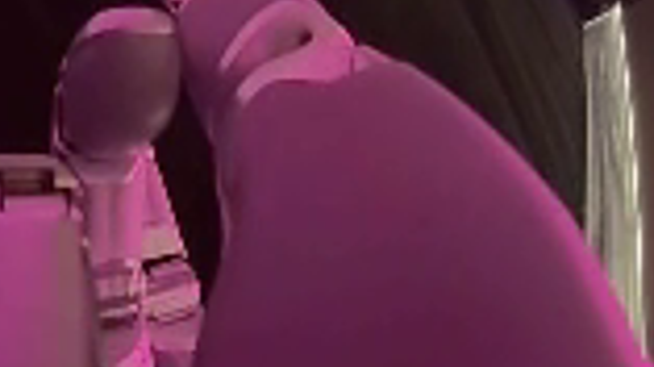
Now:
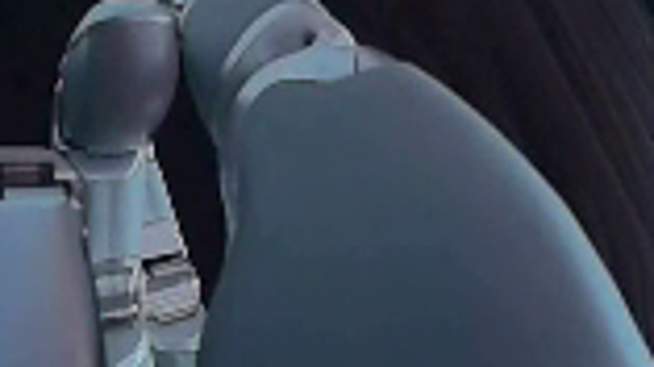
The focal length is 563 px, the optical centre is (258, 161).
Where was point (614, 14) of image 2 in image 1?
[544, 15]
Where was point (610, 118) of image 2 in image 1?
[532, 115]
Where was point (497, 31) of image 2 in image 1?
[425, 15]
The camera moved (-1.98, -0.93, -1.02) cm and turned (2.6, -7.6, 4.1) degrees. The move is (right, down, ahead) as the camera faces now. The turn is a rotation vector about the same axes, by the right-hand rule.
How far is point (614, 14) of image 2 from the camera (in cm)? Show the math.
Same point in image 1: (544, 15)
Lens distortion: too large to triangulate
Depth ~ 202.9 cm
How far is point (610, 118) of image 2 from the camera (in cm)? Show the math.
Same point in image 1: (532, 115)
Lens distortion: too large to triangulate
Depth ~ 163.0 cm
